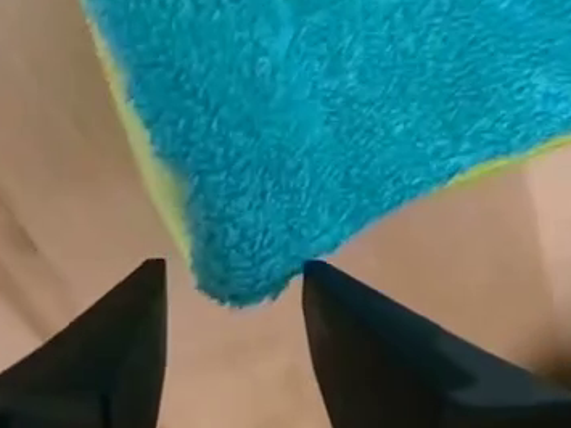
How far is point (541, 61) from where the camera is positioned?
0.126 m

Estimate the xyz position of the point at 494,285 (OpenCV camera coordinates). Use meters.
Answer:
(0.070, 0.024, 0.195)

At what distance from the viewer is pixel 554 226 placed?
0.637 ft

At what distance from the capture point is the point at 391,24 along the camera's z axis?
0.113m

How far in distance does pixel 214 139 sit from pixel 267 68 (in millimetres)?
17

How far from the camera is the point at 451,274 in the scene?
0.187 meters

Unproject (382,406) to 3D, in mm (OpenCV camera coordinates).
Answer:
(13, 27, 77)

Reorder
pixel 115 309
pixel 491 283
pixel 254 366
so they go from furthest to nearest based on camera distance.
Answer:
pixel 491 283 > pixel 254 366 > pixel 115 309

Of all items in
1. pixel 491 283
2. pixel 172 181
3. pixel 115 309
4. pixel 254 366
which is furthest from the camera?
pixel 491 283

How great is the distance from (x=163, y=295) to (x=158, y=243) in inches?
2.26

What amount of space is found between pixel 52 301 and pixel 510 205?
0.146m

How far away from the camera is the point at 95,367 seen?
0.062 m

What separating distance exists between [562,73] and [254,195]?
77 millimetres

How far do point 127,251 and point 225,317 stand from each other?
0.038 meters

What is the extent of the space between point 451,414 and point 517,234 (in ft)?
0.464

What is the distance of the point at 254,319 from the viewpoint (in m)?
0.166

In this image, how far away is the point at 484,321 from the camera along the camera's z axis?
200 mm

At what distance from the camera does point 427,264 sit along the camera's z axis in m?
0.181

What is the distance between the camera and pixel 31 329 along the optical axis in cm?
14.1

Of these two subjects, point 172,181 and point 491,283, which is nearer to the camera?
point 172,181

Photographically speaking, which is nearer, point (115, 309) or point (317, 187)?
point (115, 309)

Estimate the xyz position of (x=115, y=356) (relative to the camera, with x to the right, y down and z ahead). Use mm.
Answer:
(-22, 18, 65)
